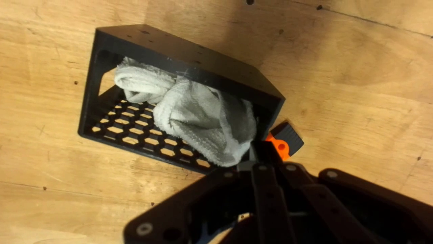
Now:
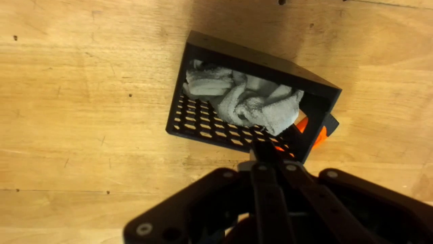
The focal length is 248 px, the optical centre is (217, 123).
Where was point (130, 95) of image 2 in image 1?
[75, 82]
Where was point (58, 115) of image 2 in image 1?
out of view
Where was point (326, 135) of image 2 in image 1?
[289, 153]
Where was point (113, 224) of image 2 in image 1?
[49, 224]
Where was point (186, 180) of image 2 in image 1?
[133, 185]
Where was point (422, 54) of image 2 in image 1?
[398, 79]
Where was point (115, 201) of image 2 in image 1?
[51, 199]
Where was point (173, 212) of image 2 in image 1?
on the gripper
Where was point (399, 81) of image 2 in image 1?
[372, 105]
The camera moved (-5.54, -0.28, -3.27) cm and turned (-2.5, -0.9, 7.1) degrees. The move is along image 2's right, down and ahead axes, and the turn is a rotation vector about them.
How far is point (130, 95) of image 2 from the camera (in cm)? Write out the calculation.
In image 1: (75, 82)
Lens distortion: small
Corrected for the turn = (75, 82) rotated by (2.5, 0.9, -7.1) degrees = (75, 89)
Shift in x = 75 - 130 = -55 px
Pixels from centre = 75 - 217 = -142 px
Depth = (focal length · move right - pixels from centre · move ahead) / shift = (248 · (-5.54) - (-142) · (-3.27)) / (-55) = (-1373.92 - 464.34) / (-55) = -1838.26 / (-55) = 33.4 cm
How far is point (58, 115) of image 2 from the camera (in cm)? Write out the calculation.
In image 1: out of view, so can't triangulate
Depth ≈ 34.1 cm
